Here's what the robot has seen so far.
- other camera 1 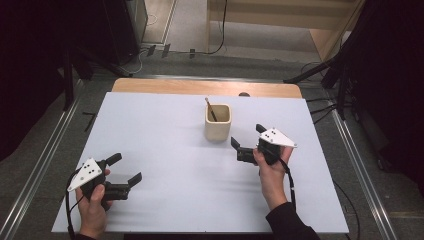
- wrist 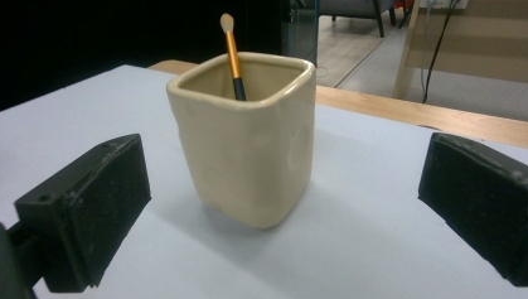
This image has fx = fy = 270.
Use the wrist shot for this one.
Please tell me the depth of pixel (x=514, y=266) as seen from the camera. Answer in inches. 2.5 inches.
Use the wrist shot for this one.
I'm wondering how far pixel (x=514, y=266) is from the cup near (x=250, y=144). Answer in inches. 4.7 inches.
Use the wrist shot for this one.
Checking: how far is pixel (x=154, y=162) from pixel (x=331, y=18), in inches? 160.1 inches.
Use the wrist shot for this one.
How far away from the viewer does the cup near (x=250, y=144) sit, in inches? 6.2 inches.
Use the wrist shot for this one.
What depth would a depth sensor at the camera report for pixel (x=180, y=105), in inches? 6.6 inches.
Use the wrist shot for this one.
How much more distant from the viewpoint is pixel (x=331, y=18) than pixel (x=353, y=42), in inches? 35.6 inches.
